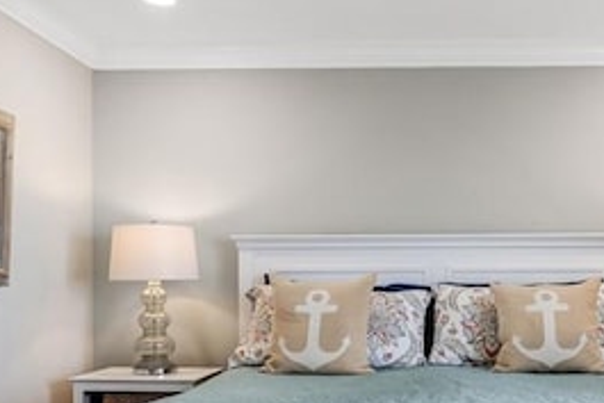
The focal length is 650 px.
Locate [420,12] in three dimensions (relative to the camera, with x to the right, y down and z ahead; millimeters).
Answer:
(546, -821, 2972)

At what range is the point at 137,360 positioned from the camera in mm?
3132

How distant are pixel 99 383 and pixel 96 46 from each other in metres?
1.71

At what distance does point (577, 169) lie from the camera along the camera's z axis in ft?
10.4

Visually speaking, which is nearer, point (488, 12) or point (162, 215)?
point (488, 12)

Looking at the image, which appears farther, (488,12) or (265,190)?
(265,190)

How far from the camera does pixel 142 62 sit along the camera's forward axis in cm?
366

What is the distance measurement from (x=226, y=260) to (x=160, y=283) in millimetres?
343

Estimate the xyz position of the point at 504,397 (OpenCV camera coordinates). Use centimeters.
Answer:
(60, 58, 180)

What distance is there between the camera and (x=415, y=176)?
3.32 m

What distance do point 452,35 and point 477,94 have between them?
0.32m

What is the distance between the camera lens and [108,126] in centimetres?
368

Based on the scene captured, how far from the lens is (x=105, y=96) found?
370cm

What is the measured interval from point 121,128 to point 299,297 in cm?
152

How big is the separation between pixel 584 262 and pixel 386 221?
102cm

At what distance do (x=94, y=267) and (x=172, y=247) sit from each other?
662mm

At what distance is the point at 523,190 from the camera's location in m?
3.20

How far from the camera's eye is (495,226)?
3192 mm

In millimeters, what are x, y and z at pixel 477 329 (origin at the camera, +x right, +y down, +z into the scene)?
(765, 553, 2689)

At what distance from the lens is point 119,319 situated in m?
3.53
